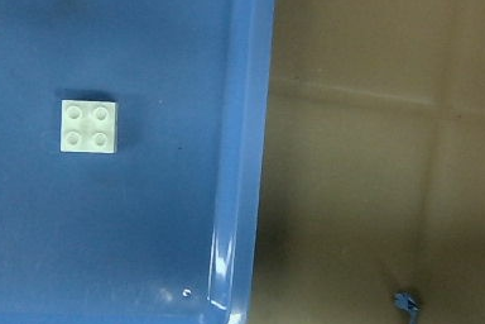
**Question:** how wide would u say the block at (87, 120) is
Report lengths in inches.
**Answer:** ~1.4 inches

